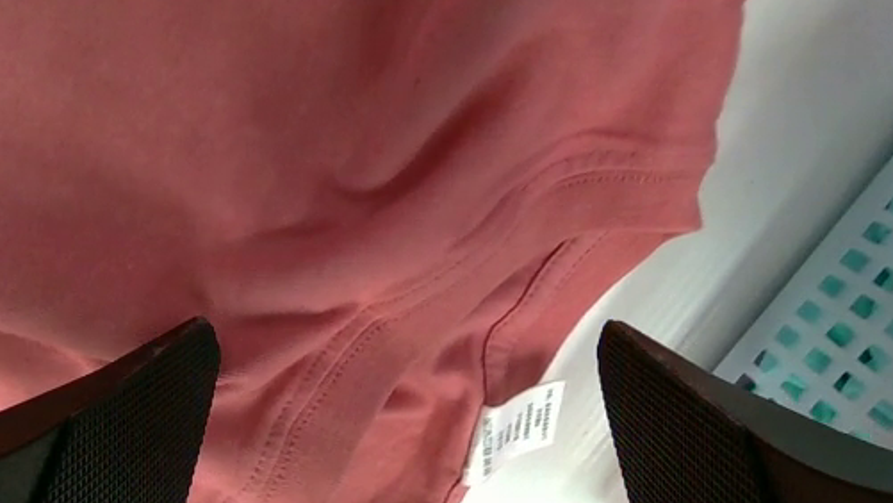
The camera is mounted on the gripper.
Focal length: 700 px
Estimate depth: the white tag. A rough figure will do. 22 cm
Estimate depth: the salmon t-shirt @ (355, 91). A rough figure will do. 15 cm
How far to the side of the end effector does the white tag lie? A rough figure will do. 3 cm to the right
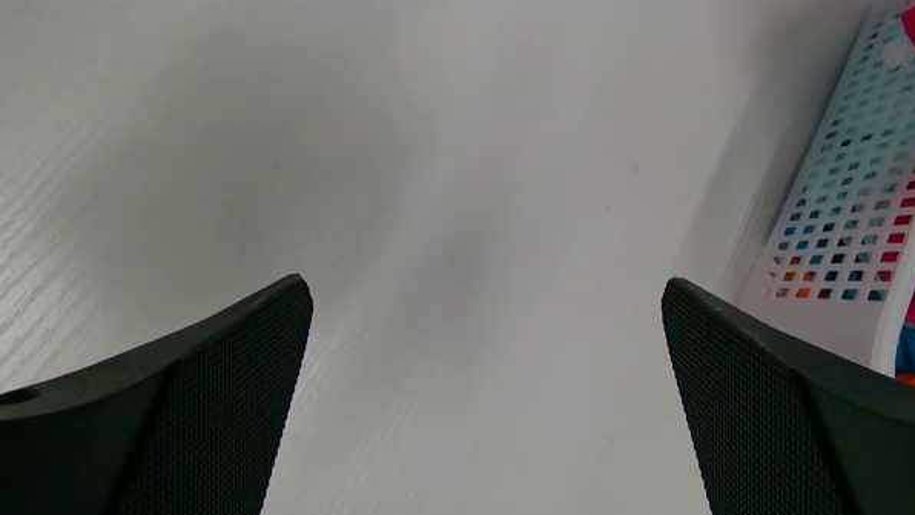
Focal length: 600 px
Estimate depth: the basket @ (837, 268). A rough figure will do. 31 cm
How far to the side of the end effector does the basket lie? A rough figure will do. 18 cm to the right
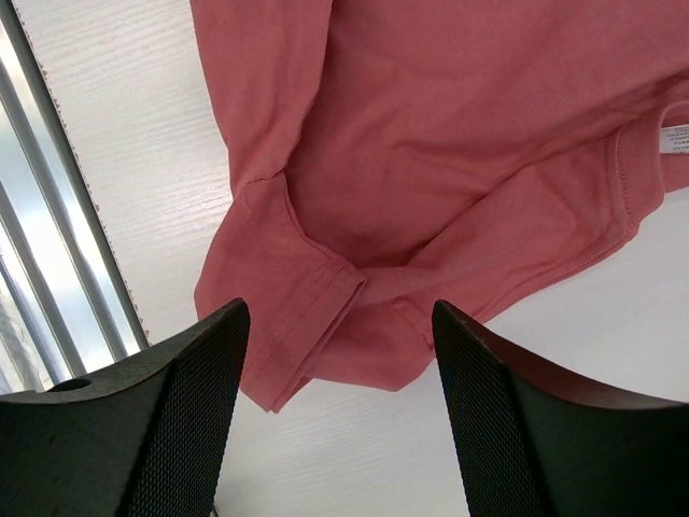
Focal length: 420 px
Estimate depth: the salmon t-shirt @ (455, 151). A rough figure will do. 25 cm
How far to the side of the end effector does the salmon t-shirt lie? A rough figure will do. 7 cm to the right
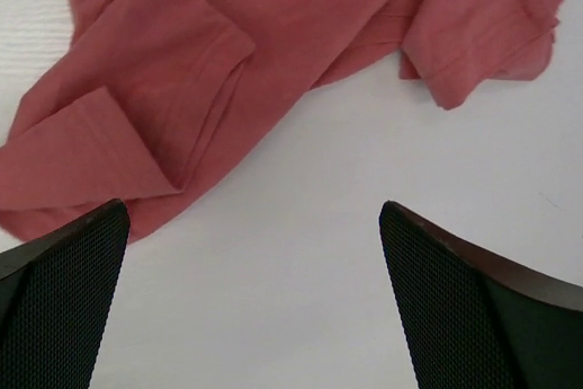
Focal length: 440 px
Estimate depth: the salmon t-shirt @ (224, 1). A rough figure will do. 26 cm
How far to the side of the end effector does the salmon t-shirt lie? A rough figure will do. 2 cm to the left
